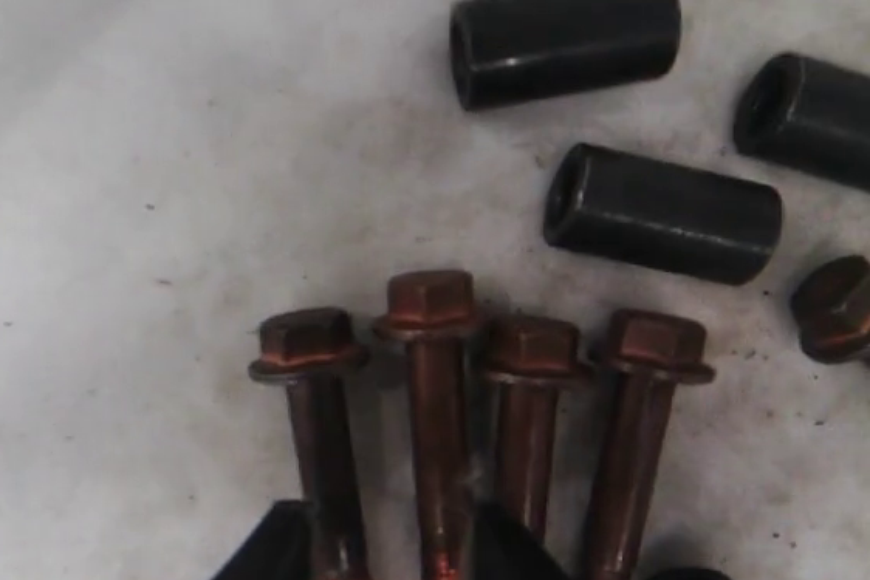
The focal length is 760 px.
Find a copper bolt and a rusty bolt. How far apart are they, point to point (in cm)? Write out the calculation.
Copper bolt: at (434, 316), depth ≈ 12.5 cm
Rusty bolt: at (830, 302), depth ≈ 12.8 cm
Gap in the image plane ≈ 6.6 cm
Depth gap = 12.8 - 12.5 = 0.3 cm
Total distance = √(gap in the image plane² + depth gap²) = √(6.6² + 0.3²) = 6.6 cm
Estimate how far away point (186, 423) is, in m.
0.139
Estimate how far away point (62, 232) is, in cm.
13.5
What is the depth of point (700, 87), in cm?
13.6
